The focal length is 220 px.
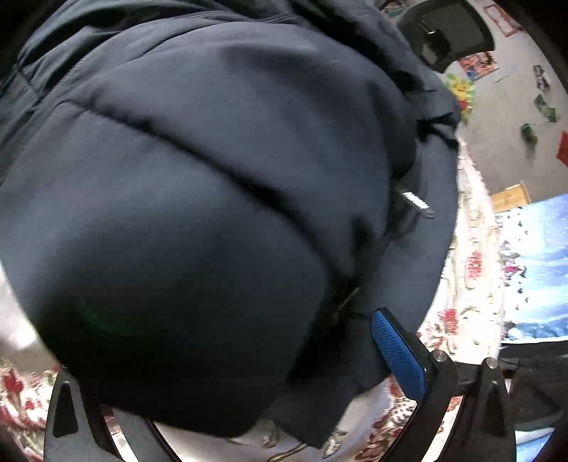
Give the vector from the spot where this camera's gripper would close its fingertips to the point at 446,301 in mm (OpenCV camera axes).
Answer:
(163, 17, 35)

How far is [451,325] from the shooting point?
16.4 cm

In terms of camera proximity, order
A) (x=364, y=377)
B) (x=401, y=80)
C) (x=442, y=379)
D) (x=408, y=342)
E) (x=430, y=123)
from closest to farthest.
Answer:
(x=442, y=379) < (x=408, y=342) < (x=364, y=377) < (x=401, y=80) < (x=430, y=123)

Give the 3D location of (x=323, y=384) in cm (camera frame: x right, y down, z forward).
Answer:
(2.3, 7.3, 9.8)

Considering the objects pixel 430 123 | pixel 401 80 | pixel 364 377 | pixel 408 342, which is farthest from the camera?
pixel 430 123

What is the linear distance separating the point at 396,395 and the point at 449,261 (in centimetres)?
14.1

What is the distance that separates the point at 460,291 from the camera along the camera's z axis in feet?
0.573

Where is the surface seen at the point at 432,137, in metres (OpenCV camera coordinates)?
(0.183, -0.132, 0.189)

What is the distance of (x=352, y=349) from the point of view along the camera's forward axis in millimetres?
107

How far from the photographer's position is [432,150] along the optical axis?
17.8cm

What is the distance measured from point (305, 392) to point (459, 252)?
0.219 m

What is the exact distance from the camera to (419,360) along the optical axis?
6.2 cm

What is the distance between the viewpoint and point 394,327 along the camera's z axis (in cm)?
8.7

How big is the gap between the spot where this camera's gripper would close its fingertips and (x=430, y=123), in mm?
279

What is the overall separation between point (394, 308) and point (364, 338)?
2.7cm

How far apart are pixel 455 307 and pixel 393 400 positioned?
0.400 feet

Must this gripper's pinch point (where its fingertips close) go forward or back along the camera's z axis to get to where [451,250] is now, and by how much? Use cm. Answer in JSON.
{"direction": "forward", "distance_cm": 5.0}

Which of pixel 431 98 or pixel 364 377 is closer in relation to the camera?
pixel 364 377

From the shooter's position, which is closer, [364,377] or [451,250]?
[364,377]

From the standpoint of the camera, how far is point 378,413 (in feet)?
0.363

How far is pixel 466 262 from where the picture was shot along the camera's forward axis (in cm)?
18.5

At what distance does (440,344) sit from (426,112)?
0.274 m

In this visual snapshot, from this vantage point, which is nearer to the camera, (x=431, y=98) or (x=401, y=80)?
(x=401, y=80)

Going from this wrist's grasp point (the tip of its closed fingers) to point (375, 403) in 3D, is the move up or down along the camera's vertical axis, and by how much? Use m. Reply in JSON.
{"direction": "down", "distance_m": 0.072}

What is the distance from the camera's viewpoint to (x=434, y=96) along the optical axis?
0.643 ft

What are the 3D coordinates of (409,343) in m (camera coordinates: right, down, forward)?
(0.054, 0.040, 0.073)

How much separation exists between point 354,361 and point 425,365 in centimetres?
5.0
